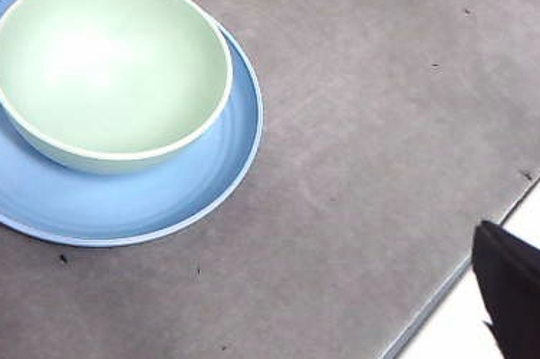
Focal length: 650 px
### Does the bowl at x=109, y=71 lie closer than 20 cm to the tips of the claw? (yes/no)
No

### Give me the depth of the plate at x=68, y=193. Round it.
38 cm

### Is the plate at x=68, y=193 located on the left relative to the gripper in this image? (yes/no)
Yes

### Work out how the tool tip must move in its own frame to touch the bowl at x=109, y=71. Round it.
Left: 8 cm, down: 7 cm, forward: 30 cm

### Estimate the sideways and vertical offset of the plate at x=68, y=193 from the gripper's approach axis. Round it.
Left: 10 cm, down: 12 cm

